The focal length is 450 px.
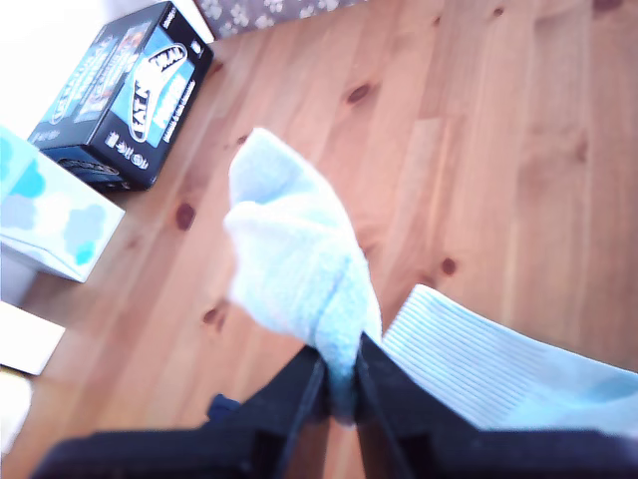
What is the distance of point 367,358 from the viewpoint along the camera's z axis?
10.9 cm

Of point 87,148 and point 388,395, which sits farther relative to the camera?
point 87,148

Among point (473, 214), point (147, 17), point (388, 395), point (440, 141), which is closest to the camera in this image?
point (388, 395)

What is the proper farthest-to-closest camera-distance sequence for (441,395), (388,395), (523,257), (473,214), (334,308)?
(473,214) > (523,257) > (441,395) > (334,308) > (388,395)

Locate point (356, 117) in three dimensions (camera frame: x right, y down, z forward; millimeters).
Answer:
(31, -130, 459)

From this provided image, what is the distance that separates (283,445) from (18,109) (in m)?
0.645

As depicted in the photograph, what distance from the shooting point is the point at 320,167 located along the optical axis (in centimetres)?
44.7

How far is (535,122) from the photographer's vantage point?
364mm

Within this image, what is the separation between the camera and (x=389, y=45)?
0.491 meters

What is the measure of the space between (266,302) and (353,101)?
14.91 inches

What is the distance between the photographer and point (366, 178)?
1.356ft

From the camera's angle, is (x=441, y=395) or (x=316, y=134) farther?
(x=316, y=134)

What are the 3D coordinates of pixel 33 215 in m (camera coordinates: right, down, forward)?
(-0.299, -0.031, 0.464)

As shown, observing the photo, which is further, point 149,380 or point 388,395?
point 149,380

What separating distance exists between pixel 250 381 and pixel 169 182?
292 millimetres

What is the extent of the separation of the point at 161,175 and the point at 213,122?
0.092 metres

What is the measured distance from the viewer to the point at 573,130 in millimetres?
346

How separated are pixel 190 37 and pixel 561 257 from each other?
1.745 feet

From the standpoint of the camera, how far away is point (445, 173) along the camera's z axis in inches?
14.93

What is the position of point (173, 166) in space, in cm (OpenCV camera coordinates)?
(-18.8, -9.7, 55.8)

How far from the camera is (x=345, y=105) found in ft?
1.561

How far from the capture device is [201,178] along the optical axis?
1.713ft

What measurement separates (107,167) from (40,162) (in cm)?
7.2
